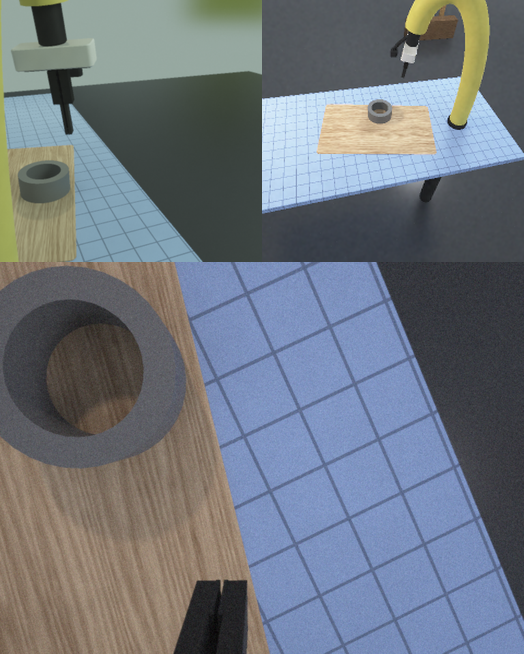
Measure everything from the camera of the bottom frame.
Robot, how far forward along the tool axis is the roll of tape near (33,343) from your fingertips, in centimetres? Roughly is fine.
15 centimetres
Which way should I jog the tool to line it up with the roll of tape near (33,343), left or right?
left
